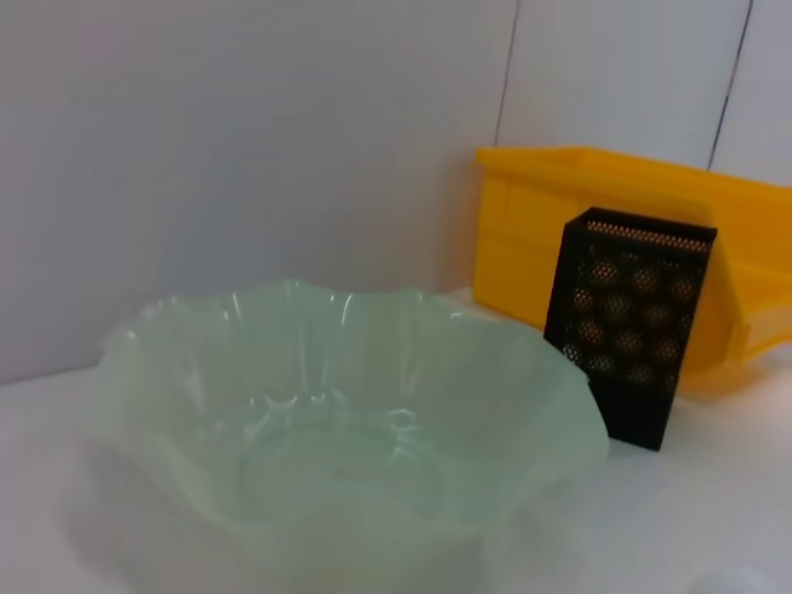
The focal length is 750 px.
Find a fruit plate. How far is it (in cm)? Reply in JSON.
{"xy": [150, 359], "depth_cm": 34.3}
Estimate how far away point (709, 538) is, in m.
0.337
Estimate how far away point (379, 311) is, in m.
0.423
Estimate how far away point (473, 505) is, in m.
0.330
